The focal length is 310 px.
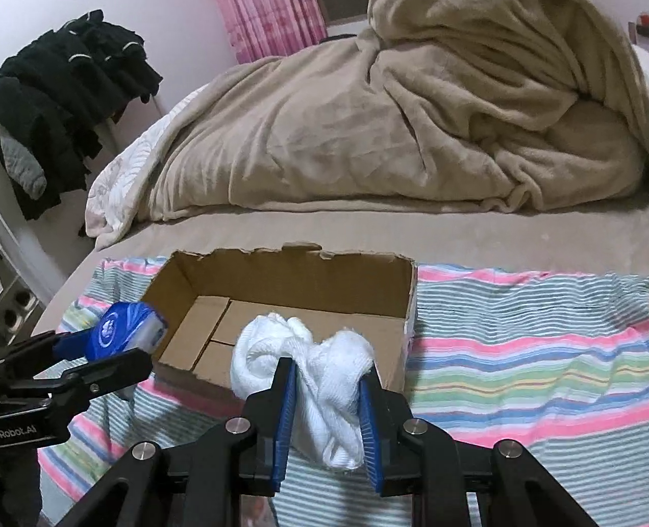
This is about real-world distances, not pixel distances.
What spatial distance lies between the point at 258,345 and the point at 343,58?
62.4 centimetres

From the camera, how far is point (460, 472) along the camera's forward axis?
0.181 ft

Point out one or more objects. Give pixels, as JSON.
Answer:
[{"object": "white sock", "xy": [324, 383]}]

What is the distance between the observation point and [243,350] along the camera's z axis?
143 millimetres

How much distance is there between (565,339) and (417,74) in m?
0.356

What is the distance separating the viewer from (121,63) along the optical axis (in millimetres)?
1190

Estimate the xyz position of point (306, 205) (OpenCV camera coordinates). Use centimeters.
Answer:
(-2.8, -9.0, 48.5)

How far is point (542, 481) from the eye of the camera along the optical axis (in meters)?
0.046

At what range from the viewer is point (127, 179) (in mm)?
649

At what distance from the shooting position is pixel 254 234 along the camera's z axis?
0.483 m

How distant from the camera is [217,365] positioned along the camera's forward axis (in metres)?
0.275

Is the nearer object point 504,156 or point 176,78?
point 504,156

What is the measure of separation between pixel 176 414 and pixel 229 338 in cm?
9.3

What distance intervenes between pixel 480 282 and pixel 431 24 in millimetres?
343

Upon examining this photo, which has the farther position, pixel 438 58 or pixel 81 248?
pixel 81 248

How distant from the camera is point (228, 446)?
6.6 cm

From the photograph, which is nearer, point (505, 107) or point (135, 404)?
point (135, 404)

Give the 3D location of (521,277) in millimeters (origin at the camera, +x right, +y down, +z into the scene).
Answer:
(189, 10, 259)
